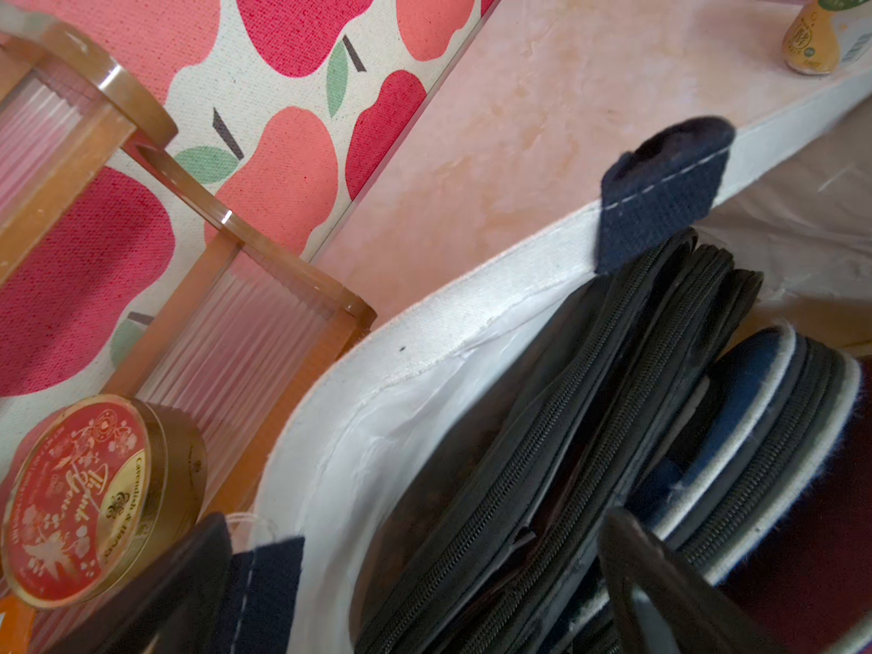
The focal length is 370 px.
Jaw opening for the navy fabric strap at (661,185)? Measured across, the navy fabric strap at (661,185) comes to 2.3 cm.
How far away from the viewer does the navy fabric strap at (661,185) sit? The z-distance from the camera to the navy fabric strap at (661,185) is 9.0 cm.
